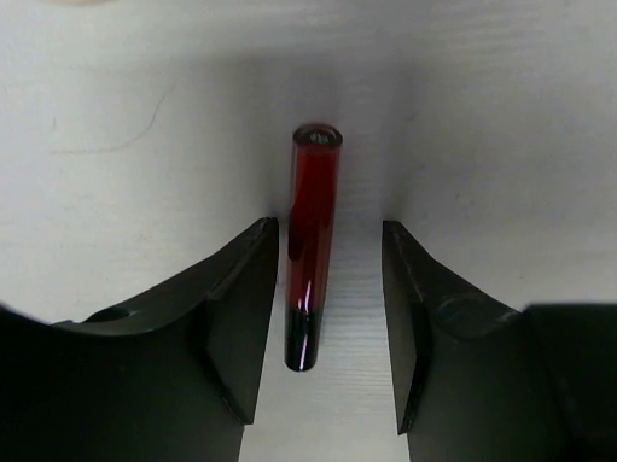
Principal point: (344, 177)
Using the camera's axis convention (x right, y down, z forward), give the vector in centimetres that goes from the gripper's fingertips to the red-and-black tube.

-0.5, 0.4, -0.6

